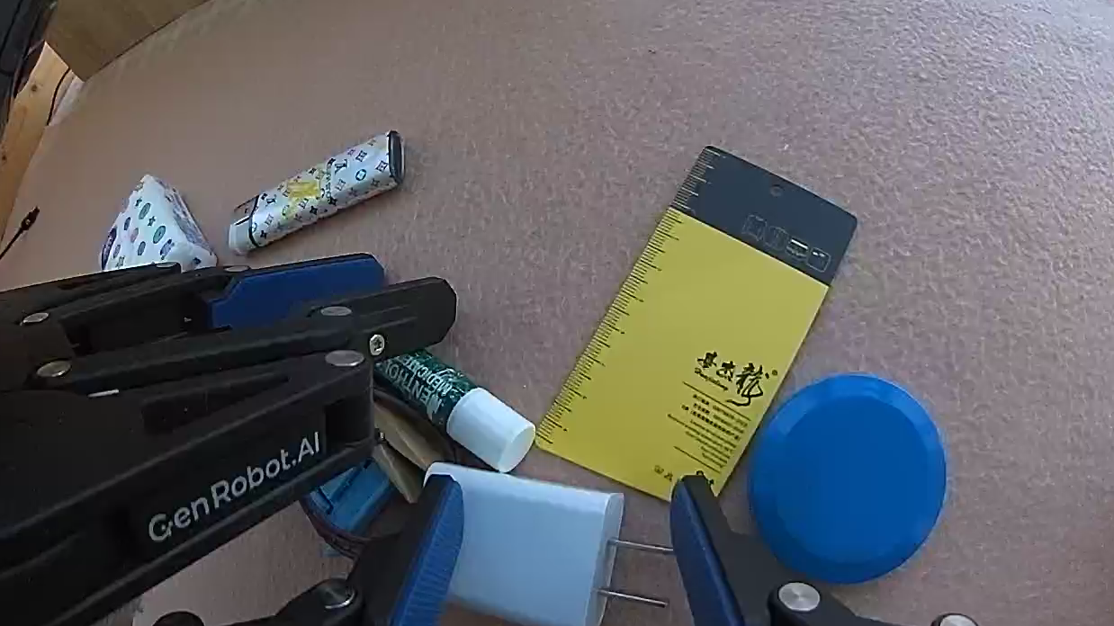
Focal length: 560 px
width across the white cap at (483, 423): 1.4 cm
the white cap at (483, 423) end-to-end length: 2.1 cm
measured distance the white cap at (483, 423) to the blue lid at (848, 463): 8.6 cm
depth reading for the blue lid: 11.2 cm
